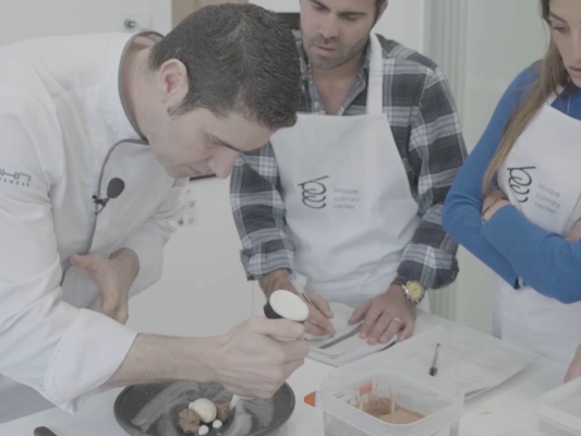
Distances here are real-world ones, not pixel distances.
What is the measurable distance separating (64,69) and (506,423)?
3.14 feet

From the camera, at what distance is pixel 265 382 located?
1205mm

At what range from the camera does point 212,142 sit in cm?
129

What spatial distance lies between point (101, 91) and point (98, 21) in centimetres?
128

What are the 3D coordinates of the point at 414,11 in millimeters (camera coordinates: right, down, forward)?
(496, -825, 3107)

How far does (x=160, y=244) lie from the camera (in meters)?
1.69

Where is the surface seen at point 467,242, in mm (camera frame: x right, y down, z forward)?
(376, 52, 1655)

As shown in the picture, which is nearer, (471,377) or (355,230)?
(471,377)

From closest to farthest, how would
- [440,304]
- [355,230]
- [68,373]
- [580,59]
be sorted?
1. [68,373]
2. [580,59]
3. [355,230]
4. [440,304]

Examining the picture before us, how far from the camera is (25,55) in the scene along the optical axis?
1.34 meters

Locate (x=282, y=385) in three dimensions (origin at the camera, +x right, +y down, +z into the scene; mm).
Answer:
(-13, 283, 1325)

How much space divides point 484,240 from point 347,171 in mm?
429

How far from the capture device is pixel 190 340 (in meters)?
1.25

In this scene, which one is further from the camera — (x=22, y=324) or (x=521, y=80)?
(x=521, y=80)

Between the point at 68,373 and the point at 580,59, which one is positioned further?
the point at 580,59

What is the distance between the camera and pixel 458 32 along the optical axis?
9.97 ft

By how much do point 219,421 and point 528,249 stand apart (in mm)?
680

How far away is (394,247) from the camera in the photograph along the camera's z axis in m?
1.94

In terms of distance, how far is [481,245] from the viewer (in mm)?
1634

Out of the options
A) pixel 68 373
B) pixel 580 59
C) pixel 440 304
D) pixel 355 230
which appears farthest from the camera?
pixel 440 304

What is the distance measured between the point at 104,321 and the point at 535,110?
100cm

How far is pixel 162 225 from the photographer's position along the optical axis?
5.61 ft

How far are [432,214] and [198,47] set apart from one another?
88 cm
